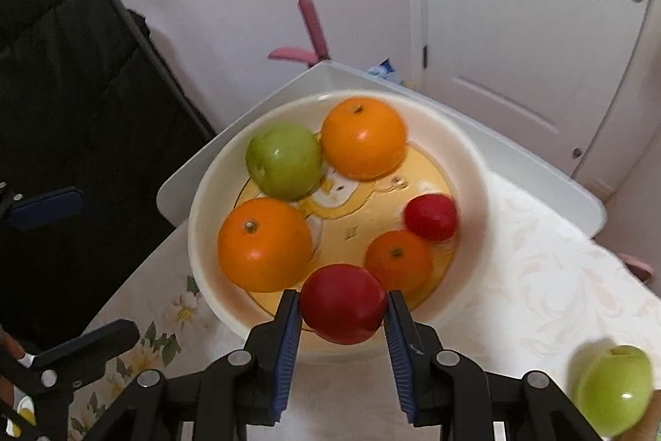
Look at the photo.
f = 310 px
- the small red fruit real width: 0.033 m.
